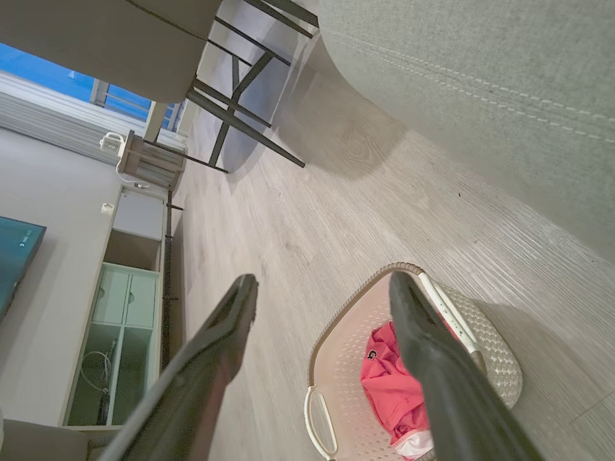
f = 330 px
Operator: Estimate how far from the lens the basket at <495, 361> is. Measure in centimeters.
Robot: 37cm
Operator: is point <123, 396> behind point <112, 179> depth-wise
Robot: No
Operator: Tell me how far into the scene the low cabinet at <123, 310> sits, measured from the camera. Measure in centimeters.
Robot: 170cm
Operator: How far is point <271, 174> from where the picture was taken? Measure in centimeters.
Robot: 132cm
